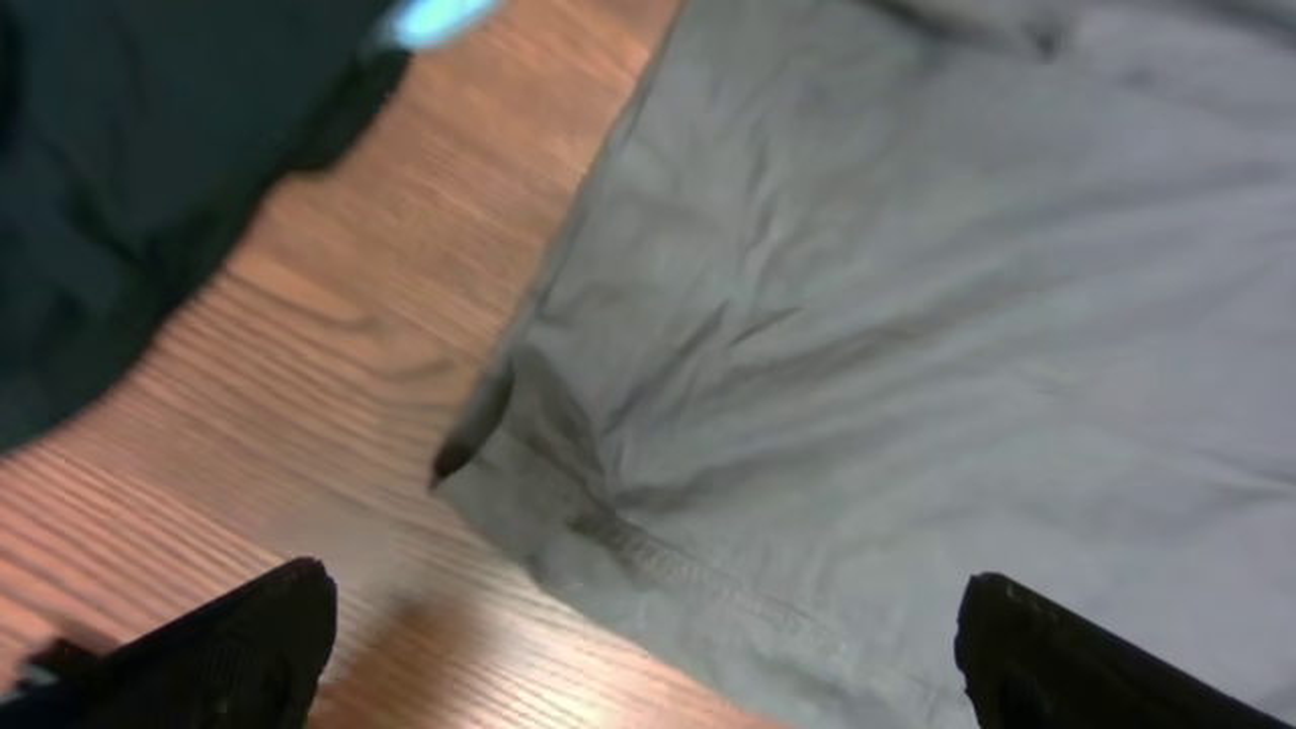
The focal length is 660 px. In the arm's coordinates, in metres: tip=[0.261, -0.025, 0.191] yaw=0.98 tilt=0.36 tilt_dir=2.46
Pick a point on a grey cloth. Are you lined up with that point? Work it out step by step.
Grey cloth: at (898, 361)
Going straight down, the gripper lands at: (633, 400)
Error right in the image ≈ 0.118 m
Error up in the image ≈ 0.019 m
Image right, in the arm's axes = (cos(yaw), sin(yaw)) = (cos(0.98), sin(0.98)) = (0.557, 0.830)
Image up, in the arm's axes = (-sin(yaw), cos(yaw)) = (-0.830, 0.557)
Move = error right × image right + error up × image up = 0.118 × (0.557, 0.830) + 0.019 × (-0.830, 0.557) = (0.050, 0.109) m
New position = tip + move = (0.261, -0.025) + (0.050, 0.109) = (0.311, 0.084) m
Distance to move = √(0.050² + 0.109²) = 0.120 m
Lined up (within 0.02 m)? 0.120 ≥ 0.02, so no
